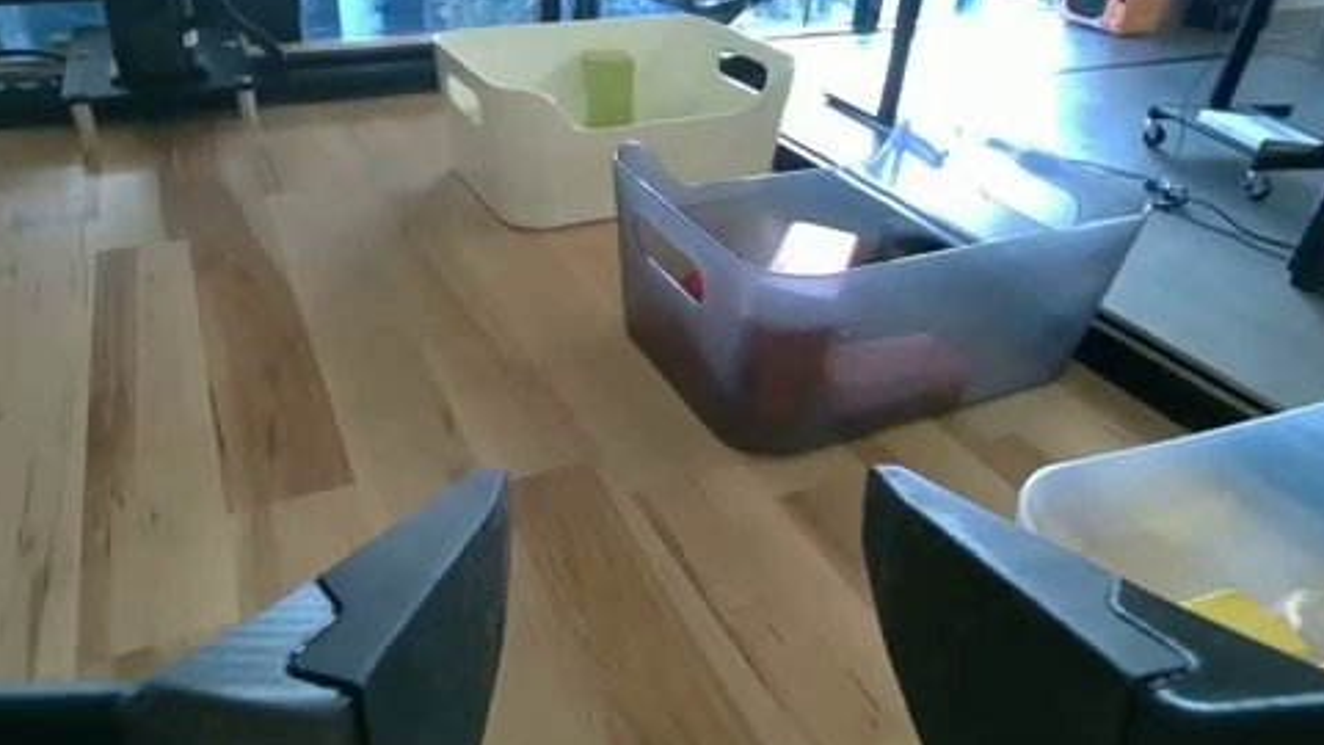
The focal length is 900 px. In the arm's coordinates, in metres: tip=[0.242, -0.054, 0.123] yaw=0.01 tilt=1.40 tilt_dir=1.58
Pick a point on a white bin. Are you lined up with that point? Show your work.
White bin: at (525, 150)
Where the gripper would land if it went straight down: below the picture
Error right in the picture ≈ -0.057 m
Error up in the picture ≈ 0.382 m
Picture right, in the arm's axes = (cos(yaw), sin(yaw)) = (cos(0.01), sin(0.01)) = (1.000, 0.010)
Picture up, in the arm's axes = (-sin(yaw), cos(yaw)) = (-0.010, 1.000)
Move = error right · picture right + error up · picture up = -0.057 · (1.000, 0.010) + 0.382 · (-0.010, 1.000) = (-0.061, 0.381) m
New position = tip + move = (0.242, -0.054) + (-0.061, 0.381) = (0.181, 0.327) m
Length of the move = √((-0.061)² + 0.381²) = 0.386 m
Lined up (within 0.02 m)? 0.386 ≥ 0.02, so no
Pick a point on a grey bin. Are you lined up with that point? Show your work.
Grey bin: at (806, 360)
Where the gripper would land if it went straight down: below the picture
Error right in the picture ≈ 0.060 m
Error up in the picture ≈ 0.185 m
Picture right, in the arm's axes = (cos(yaw), sin(yaw)) = (cos(0.01), sin(0.01)) = (1.000, 0.010)
Picture up, in the arm's axes = (-sin(yaw), cos(yaw)) = (-0.010, 1.000)
Move = error right · picture right + error up · picture up = 0.060 · (1.000, 0.010) + 0.185 · (-0.010, 1.000) = (0.058, 0.186) m
New position = tip + move = (0.242, -0.054) + (0.058, 0.186) = (0.300, 0.132) m
Length of the move = √(0.058² + 0.186²) = 0.195 m
Lined up (within 0.02 m)? 0.195 ≥ 0.02, so no
